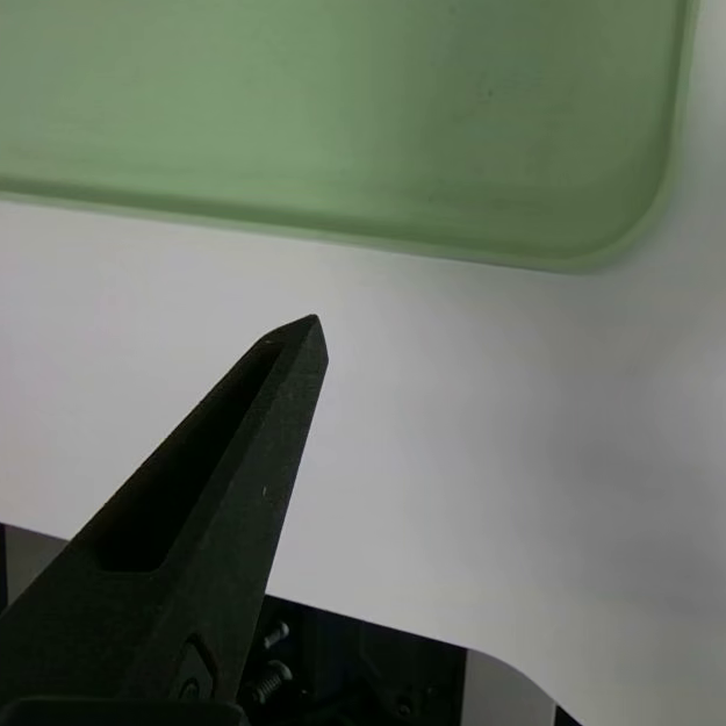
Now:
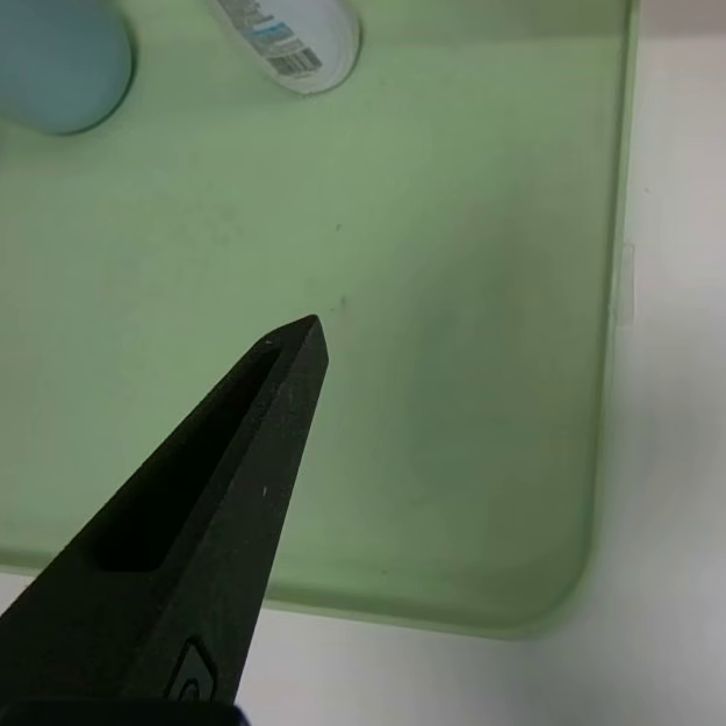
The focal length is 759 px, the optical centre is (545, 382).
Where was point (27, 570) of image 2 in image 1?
[50, 198]
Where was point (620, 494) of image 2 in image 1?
[703, 108]
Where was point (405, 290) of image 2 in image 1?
out of view
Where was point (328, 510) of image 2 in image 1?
[359, 129]
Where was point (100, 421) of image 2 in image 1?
[91, 24]
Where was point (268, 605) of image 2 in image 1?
[305, 236]
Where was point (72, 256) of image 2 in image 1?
out of view
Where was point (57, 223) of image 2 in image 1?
out of view
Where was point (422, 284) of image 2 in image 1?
out of view
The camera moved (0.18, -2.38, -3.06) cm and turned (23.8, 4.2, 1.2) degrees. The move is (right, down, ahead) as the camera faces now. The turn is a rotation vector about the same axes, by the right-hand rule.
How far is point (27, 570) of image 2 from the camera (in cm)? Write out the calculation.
Same point in image 1: (50, 198)
Lens distortion: small
Without the rotation = (50, 198) rotated by (-23.8, -4.2, -1.2) degrees = (-28, 529)
Disparity in x = -28 - 27 = -55 px
Pixels from centre = -28 - 545 = -573 px
Depth = (focal length · move right - pixels from centre · move ahead) / disparity = (759 · 0.18 - (-573) · (-3.06)) / (-55) = (136.62 - 1753.38) / (-55) = -1616.76 / (-55) = 29.4 cm
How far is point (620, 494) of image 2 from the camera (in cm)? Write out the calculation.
Same point in image 1: (703, 108)
Lens distortion: small
Without the rotation = (703, 108) rotated by (-23.8, -4.2, -1.2) degrees = (635, 433)
Disparity in y = 433 - 494 = -61 px
Pixels from centre = 433 - 382 = 51 px
Depth = (focal length · move down - pixels from centre · move ahead) / disparity = (759 · (-2.38) - 51 · (-3.06)) / (-61) = (-1806.42 - (-156.06)) / (-61) = -1650.36 / (-61) = 27.1 cm
